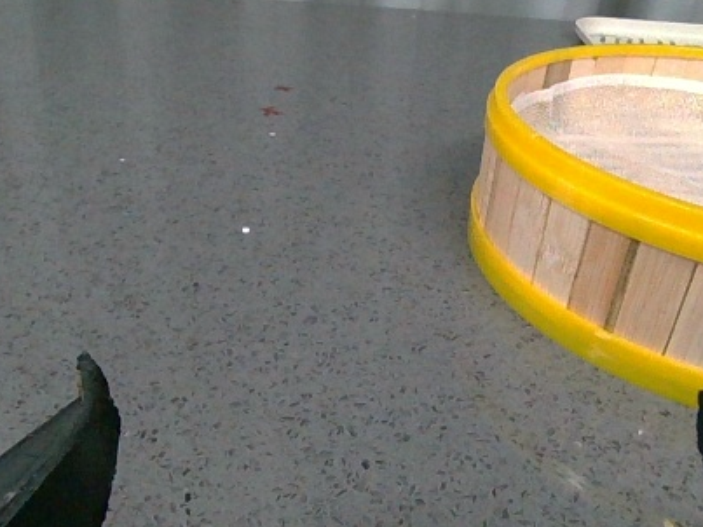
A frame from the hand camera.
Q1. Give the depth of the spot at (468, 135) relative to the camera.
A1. around 435 mm

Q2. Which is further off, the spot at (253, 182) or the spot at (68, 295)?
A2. the spot at (253, 182)

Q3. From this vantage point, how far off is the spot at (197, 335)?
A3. around 251 mm

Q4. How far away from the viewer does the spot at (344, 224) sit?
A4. around 330 mm

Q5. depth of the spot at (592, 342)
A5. around 246 mm

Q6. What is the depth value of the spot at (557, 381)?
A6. around 242 mm

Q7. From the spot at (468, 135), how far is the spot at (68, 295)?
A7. around 264 mm

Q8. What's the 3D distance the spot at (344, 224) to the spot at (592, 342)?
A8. around 130 mm

